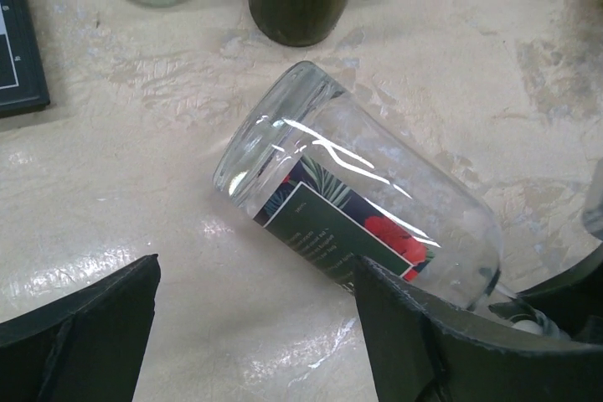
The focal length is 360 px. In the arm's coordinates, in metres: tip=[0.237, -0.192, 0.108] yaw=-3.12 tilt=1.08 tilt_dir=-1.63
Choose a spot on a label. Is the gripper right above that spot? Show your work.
Label: pixel (339, 228)
Spot straight below the gripper: (238, 273)
Gap right in the image ≈ 0.049 m
Gap up in the image ≈ 0.022 m
Image right, in the arm's axes = (cos(yaw), sin(yaw)) = (cos(-3.12), sin(-3.12)) = (-1.000, -0.022)
Image up, in the arm's axes = (-sin(yaw), cos(yaw)) = (0.022, -1.000)
Move = gap right · image right + gap up · image up = 0.049 · (-1.000, -0.022) + 0.022 · (0.022, -1.000) = (-0.049, -0.023) m
New position = tip + move = (0.237, -0.192) + (-0.049, -0.023) = (0.188, -0.215) m
Length of the move = √((-0.049)² + (-0.023)²) = 0.054 m
Lined up (within 0.02 m)? 0.054 ≥ 0.02, so no
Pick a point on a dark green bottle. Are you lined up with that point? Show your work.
Dark green bottle: pixel (295, 21)
Spot straight below the gripper: (238, 273)
Gap right in the image ≈ 0.032 m
Gap up in the image ≈ 0.172 m
Image right, in the arm's axes = (cos(yaw), sin(yaw)) = (cos(-3.12), sin(-3.12)) = (-1.000, -0.022)
Image up, in the arm's axes = (-sin(yaw), cos(yaw)) = (0.022, -1.000)
Move = gap right · image right + gap up · image up = 0.032 · (-1.000, -0.022) + 0.172 · (0.022, -1.000) = (-0.028, -0.173) m
New position = tip + move = (0.237, -0.192) + (-0.028, -0.173) = (0.209, -0.365) m
Length of the move = √((-0.028)² + (-0.173)²) = 0.175 m
Lined up (within 0.02 m)? 0.175 ≥ 0.02, so no
